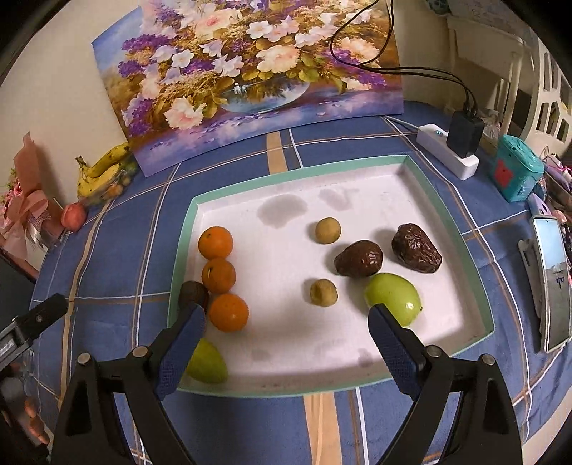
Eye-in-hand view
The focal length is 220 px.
Q1. Between the spot at (x=186, y=250) and the spot at (x=297, y=218), how far is it, in centimeters?
A1. 13.5

Q2. In terms of distance from the camera, does the spot at (x=353, y=307) exceed the spot at (x=205, y=211)?
A2. no

Q3. Which of these two is further from the camera: the spot at (x=186, y=250), the spot at (x=308, y=135)?
A3. spot at (x=308, y=135)

Q4. What depth does the camera see the spot at (x=416, y=218) at, in centimeters?
A4. 21.7

Q5. Please tell me the depth of the spot at (x=311, y=244) as seen from the camera. Answer in centimeters.
A5. 22.7

